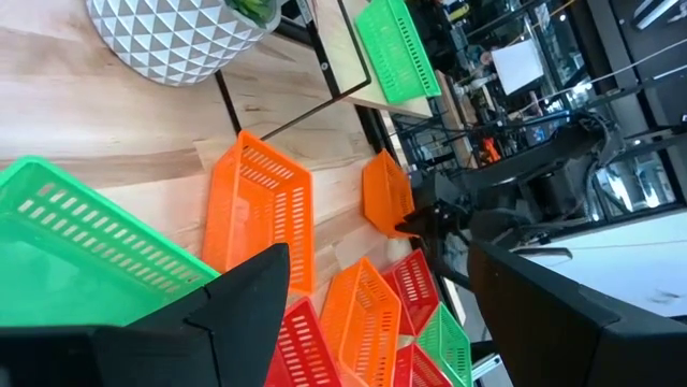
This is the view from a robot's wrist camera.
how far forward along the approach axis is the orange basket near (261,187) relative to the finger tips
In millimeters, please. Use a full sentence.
The forward offset of the orange basket near (261,187) from the gripper's fingertips along the gripper's pointing direction is 313 millimeters.
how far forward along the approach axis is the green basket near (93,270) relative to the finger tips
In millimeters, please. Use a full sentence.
The forward offset of the green basket near (93,270) from the gripper's fingertips along the gripper's pointing direction is 124 millimeters.
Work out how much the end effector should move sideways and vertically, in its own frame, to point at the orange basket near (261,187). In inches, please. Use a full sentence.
To center the orange basket near (261,187) on the tool axis, the gripper moves 4.6 inches left and 3.2 inches down.
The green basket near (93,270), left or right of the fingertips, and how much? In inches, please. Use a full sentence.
The left-right offset of the green basket near (93,270) with respect to the end effector is 7.8 inches left.
